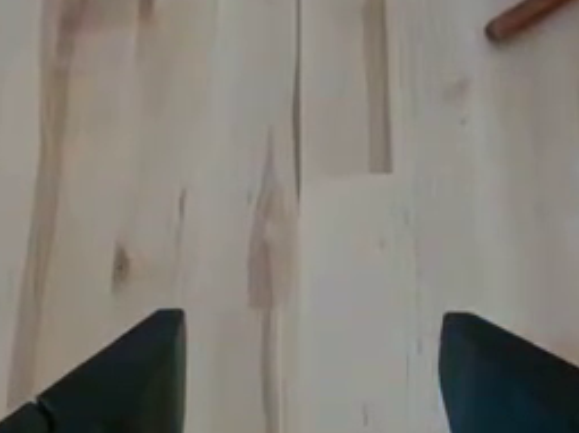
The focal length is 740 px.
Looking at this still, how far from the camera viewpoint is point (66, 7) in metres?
0.40

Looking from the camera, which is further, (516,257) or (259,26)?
(259,26)

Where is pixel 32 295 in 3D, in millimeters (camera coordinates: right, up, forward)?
(-121, -37, 341)

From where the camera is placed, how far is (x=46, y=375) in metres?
0.33

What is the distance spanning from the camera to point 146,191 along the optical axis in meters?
0.35

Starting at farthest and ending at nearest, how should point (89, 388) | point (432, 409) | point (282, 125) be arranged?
point (282, 125) > point (432, 409) > point (89, 388)

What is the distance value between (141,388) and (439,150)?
0.946 ft

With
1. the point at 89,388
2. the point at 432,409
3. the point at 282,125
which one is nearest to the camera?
the point at 89,388

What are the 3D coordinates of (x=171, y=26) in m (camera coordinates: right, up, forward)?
(-0.063, 0.101, 0.385)

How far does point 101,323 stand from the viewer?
0.33 m

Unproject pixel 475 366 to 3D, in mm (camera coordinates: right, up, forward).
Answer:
(23, -19, 93)

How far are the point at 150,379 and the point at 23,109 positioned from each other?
1.077 feet

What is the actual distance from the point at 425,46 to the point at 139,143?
150 millimetres

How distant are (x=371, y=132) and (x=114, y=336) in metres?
0.15

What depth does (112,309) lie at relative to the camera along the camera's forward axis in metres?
0.34

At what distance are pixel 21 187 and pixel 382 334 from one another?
190mm

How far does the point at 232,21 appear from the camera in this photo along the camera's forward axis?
38.3cm

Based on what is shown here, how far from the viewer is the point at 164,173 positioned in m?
0.36

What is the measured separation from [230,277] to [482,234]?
11.5 centimetres

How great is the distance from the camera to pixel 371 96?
0.36 m

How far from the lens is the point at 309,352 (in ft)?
1.06

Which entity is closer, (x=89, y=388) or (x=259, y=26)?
(x=89, y=388)

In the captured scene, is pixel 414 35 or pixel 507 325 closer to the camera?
pixel 507 325
